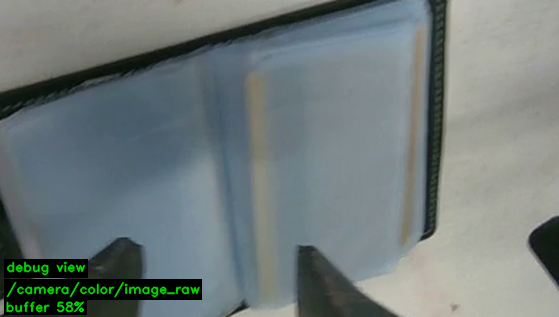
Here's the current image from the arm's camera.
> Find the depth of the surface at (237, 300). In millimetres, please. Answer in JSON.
{"result_mm": 223}
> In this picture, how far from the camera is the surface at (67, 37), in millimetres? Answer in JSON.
{"result_mm": 161}
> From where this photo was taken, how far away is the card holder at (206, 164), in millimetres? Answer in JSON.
{"result_mm": 187}
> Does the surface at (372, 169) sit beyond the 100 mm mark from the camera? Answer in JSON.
{"result": true}
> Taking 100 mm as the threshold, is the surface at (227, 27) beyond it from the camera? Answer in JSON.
{"result": true}
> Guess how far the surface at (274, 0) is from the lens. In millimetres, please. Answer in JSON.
{"result_mm": 184}
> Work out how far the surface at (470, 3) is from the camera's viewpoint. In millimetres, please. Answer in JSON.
{"result_mm": 218}
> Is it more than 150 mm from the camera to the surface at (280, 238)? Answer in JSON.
{"result": true}
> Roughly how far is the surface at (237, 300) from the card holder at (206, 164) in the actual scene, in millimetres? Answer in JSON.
{"result_mm": 62}
